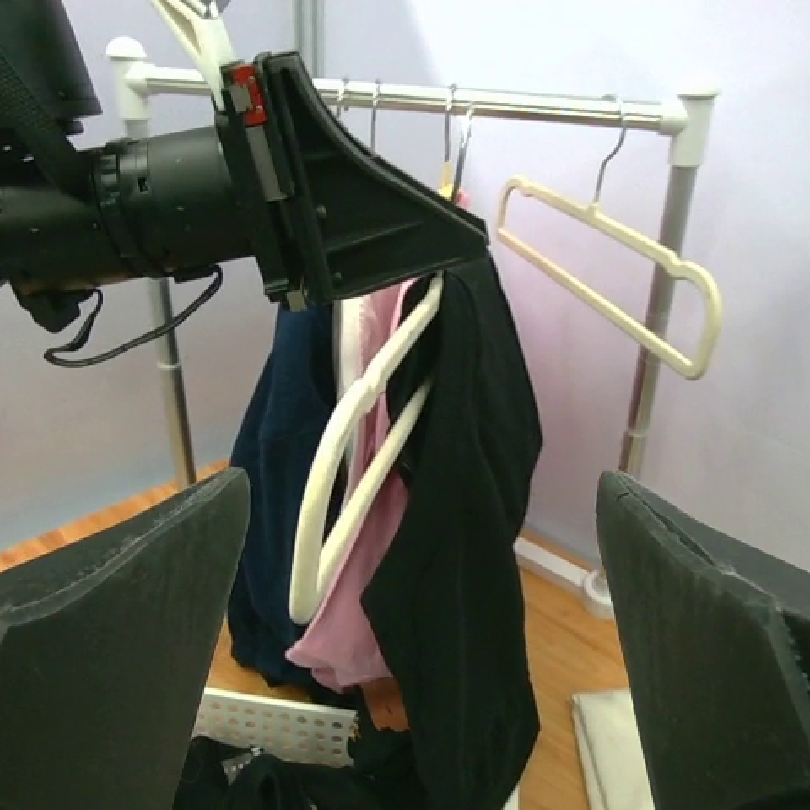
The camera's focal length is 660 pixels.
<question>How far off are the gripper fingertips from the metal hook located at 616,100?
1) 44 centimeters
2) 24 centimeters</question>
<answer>1)</answer>
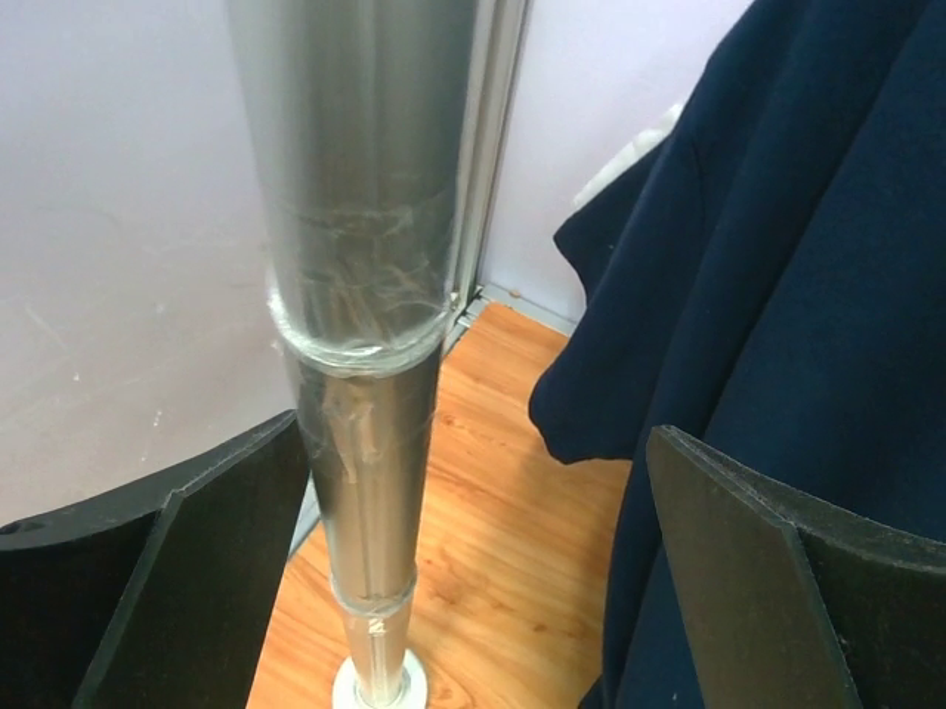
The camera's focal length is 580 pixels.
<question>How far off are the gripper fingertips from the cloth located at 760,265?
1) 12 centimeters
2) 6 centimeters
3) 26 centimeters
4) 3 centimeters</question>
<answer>1)</answer>
